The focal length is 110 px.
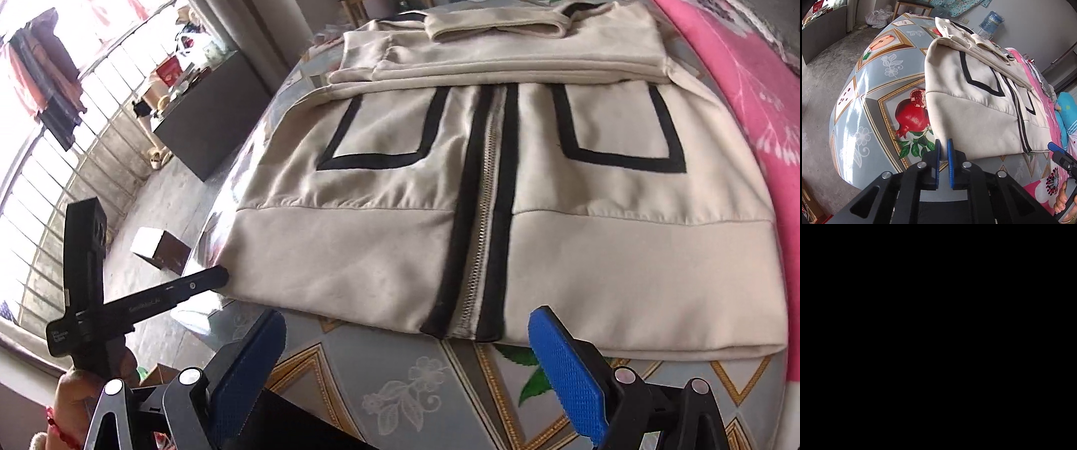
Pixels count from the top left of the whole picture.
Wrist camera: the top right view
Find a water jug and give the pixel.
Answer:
(992, 20)

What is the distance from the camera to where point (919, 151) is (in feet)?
0.412

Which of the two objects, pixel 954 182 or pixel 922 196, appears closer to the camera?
pixel 954 182

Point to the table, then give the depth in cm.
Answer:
(868, 101), 12.9 cm

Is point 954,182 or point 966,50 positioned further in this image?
point 966,50

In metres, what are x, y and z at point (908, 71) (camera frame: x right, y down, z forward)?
(-0.051, -0.067, 0.175)

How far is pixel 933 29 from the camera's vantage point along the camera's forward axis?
12.04 inches

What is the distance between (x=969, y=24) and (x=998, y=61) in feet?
5.533

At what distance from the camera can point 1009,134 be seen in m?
0.195

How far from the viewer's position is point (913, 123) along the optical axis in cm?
13.9

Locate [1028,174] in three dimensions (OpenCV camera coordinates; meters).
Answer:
(0.224, 0.154, 0.186)

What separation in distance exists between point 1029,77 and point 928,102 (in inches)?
28.59

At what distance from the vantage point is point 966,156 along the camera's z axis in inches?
5.52

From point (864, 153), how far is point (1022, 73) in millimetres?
617

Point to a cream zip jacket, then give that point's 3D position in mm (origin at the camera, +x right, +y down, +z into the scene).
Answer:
(971, 101), at (50, -16, 176)

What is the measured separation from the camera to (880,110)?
12.9cm

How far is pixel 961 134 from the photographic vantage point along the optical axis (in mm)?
148

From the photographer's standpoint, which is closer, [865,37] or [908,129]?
[908,129]

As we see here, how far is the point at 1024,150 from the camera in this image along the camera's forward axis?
19.2cm

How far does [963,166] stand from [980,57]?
30.4 centimetres
